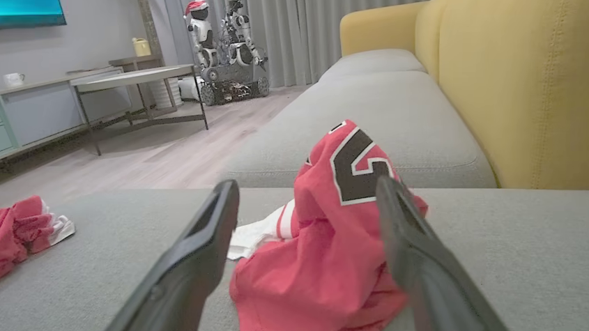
(1) distance from camera to the surface at column 102, row 65?
Solution: 117.6 inches
(2) Camera-to-surface at column 353, row 177 range?
Solution: 9.0 inches
(3) Would the surface at column 153, row 207 be more than 26 inches from the camera in this shot? (Y/N)
Solution: N
(4) I'd like to know which is nearer the camera: the surface at column 355, row 262 or the surface at column 107, row 62.
Solution: the surface at column 355, row 262
(5) Tell me how far into the scene the surface at column 322, row 233 sits, measured from the camera.
Solution: 9.3 inches
(6) What's the 3D distance the surface at column 107, row 62 to the surface at column 153, row 207?
Solution: 121.1 inches
(7) I need to know: is the surface at column 482, row 246 over 30 inches from the camera? (Y/N)
Solution: N
